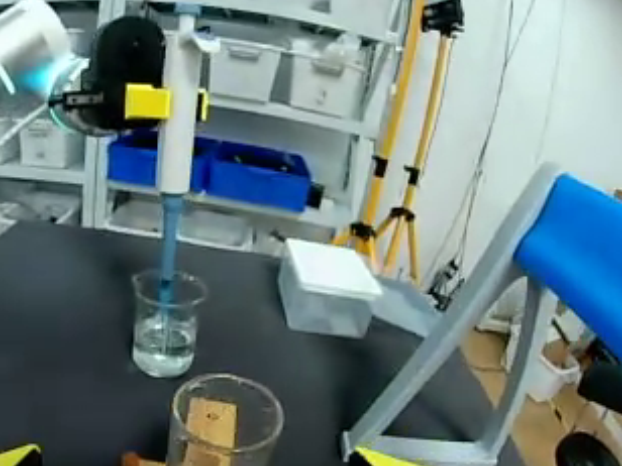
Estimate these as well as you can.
The depth of pixel [146, 29] is 35 cm.
Pixel [160, 406] has a depth from the camera of 32 cm.
Looking through the camera, pixel [517, 45] is about 224 cm away.
Of pixel [534, 196] and pixel [328, 392], the one nearer the lens is pixel [534, 196].
In this image, the depth of pixel [558, 214] is roughly 24 cm.
